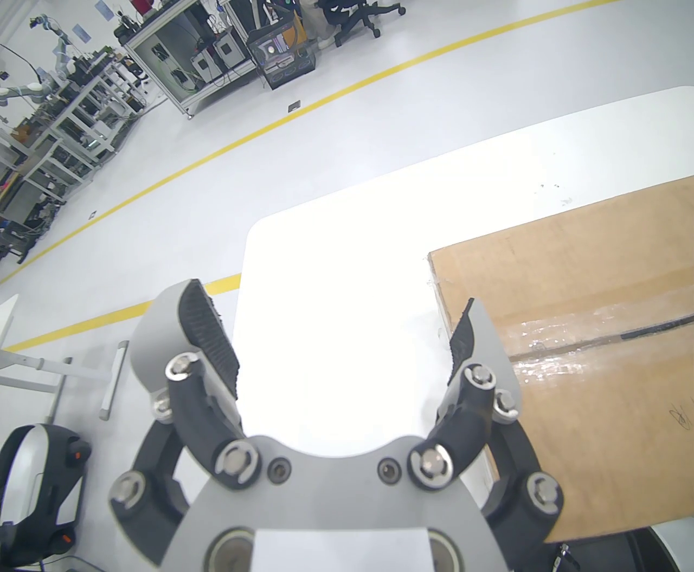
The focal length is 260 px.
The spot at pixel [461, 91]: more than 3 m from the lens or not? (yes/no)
no

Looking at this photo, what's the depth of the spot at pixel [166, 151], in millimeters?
approx. 2752 mm

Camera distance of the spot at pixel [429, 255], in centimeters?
approx. 27.5 cm

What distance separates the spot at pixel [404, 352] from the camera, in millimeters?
approx. 395 mm

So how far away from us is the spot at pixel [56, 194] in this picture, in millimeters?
approx. 3660 mm

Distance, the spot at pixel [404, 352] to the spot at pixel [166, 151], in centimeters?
approx. 346.8 cm

